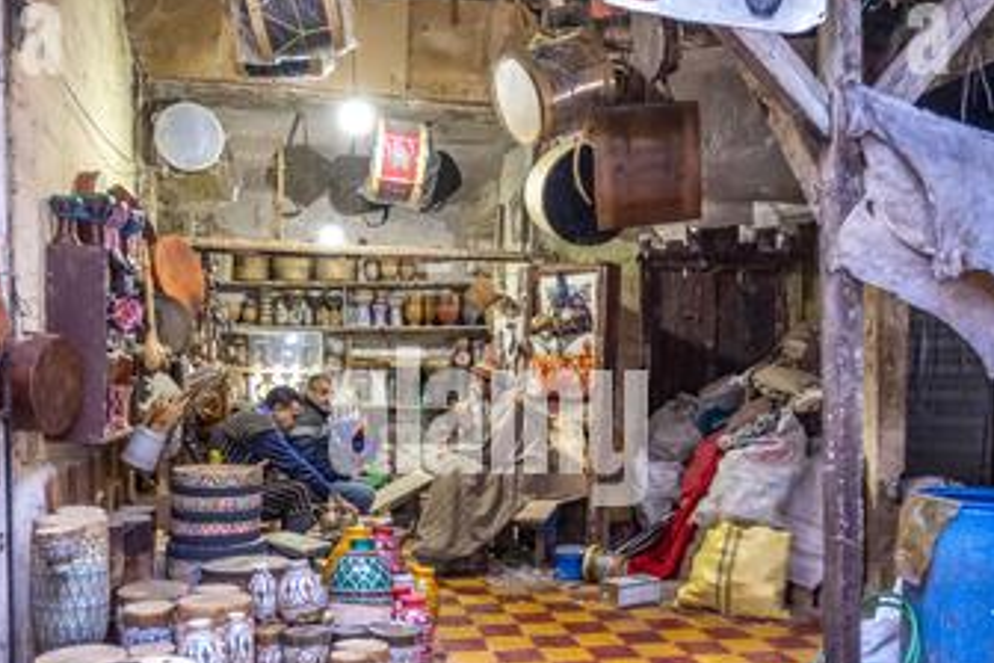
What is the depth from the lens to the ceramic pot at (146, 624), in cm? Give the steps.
Edge pixels: (117, 625), (174, 625)
Real span across the line of sight: about 22.3 cm
Span in the image = 174 - 117 = 57 px
Focal length: about 1040 px
Distance = focal length * real span / span in the image = 1040 * 22.3 / 57 = 406.9 cm
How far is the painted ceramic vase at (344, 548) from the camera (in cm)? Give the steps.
Edge pixels: (371, 525), (323, 577)
Real span across the line of sight: about 34.5 cm
Span in the image = sqrt((371 - 323)^2 + (577 - 525)^2) = 71 px
Distance = focal length * real span / span in the image = 1040 * 34.5 / 71 = 505.4 cm
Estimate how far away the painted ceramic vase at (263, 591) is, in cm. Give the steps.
Edge pixels: (262, 567), (264, 621)
Real span across the line of sight: about 23.8 cm
Span in the image = sqrt((264 - 262)^2 + (621 - 567)^2) = 54 px
Distance = focal length * real span / span in the image = 1040 * 23.8 / 54 = 458.4 cm
